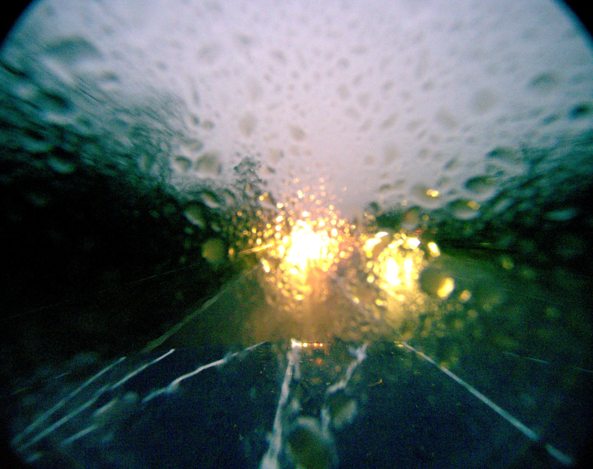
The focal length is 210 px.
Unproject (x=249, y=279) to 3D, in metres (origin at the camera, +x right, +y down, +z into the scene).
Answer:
(-1.91, 1.66, 8.19)

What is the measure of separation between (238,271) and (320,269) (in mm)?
3889

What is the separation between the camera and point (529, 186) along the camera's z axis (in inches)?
1552

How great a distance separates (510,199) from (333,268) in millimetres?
52025

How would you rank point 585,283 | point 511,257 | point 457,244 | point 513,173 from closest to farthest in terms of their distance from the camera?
1. point 585,283
2. point 511,257
3. point 457,244
4. point 513,173

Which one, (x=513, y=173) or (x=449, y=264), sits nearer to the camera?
(x=449, y=264)

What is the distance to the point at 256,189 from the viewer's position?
1910 inches

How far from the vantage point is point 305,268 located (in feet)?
33.5

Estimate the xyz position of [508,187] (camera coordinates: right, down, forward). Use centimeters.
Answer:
(4222, -986, 4169)

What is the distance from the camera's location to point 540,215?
34.9 meters

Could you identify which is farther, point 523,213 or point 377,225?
point 377,225

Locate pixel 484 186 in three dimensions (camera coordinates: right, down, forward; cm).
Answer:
(4361, -1165, 4861)

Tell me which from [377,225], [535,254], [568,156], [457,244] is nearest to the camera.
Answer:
[535,254]

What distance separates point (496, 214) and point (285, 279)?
60005mm

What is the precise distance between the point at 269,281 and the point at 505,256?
11421 millimetres

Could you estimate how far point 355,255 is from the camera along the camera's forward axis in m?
15.1

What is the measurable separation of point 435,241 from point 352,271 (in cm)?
998

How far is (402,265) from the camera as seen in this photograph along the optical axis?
10.1 m

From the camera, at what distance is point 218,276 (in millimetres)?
8427

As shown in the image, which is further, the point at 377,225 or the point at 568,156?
the point at 377,225

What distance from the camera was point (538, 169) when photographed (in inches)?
1631

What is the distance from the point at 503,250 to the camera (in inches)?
403

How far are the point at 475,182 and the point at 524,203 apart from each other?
1196cm
